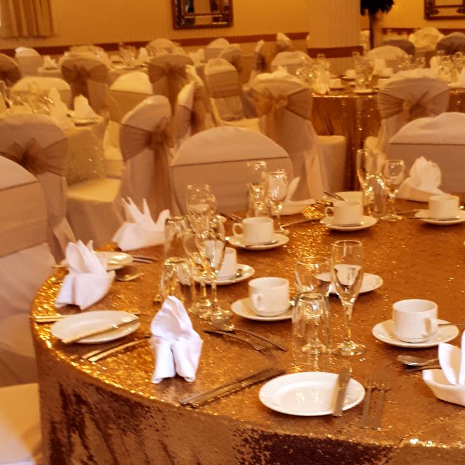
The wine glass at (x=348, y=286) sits 2.5 m from the camera.
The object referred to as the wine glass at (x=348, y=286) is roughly 0.2 m long.
